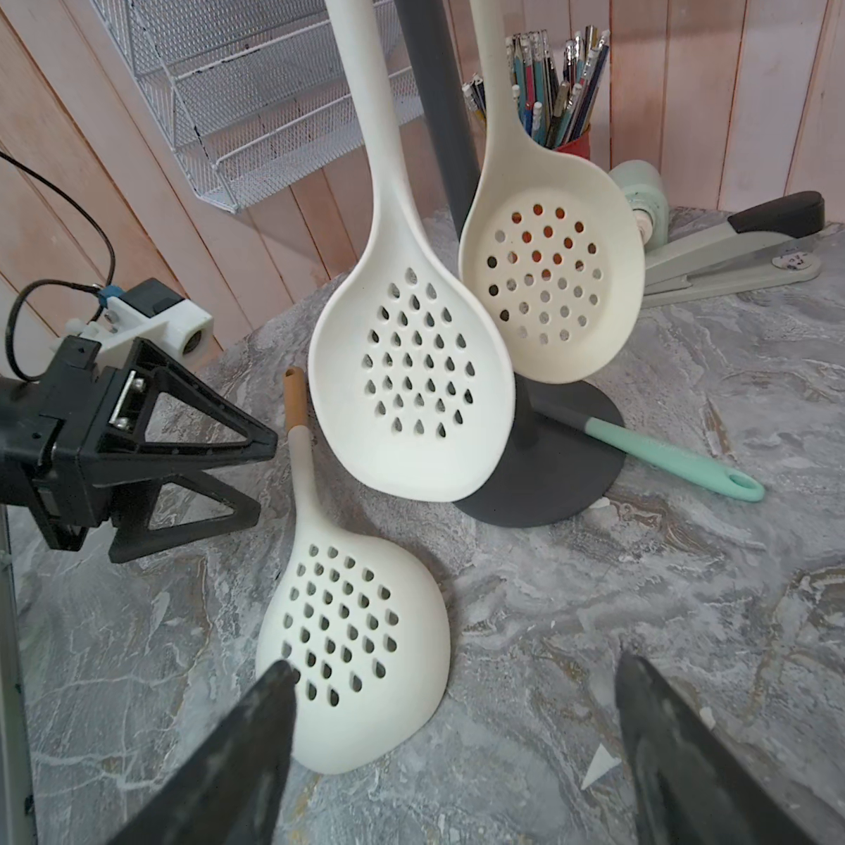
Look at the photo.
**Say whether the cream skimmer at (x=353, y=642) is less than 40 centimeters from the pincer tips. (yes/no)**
yes

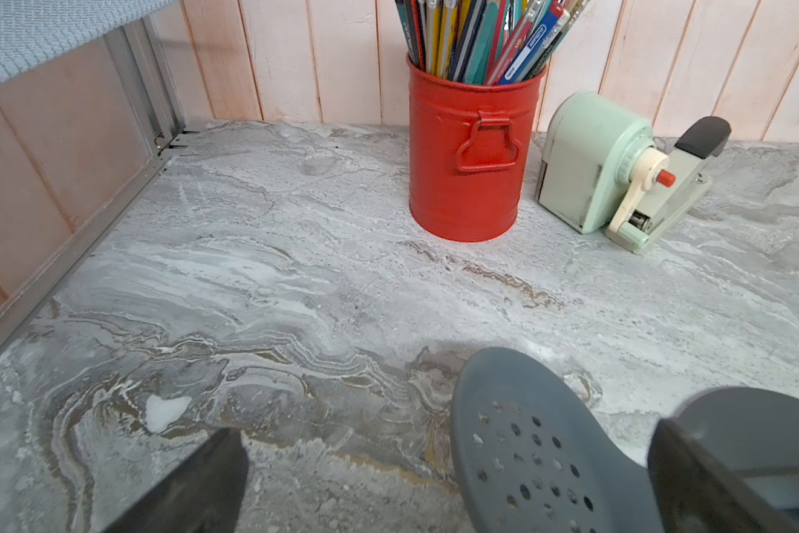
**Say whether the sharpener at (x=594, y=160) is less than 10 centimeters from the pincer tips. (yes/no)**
no

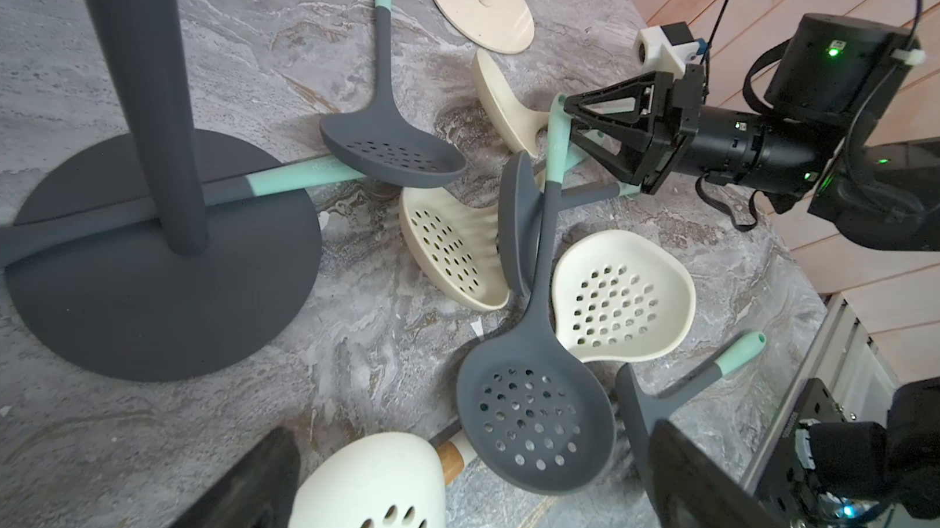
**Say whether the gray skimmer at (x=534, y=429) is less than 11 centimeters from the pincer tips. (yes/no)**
no

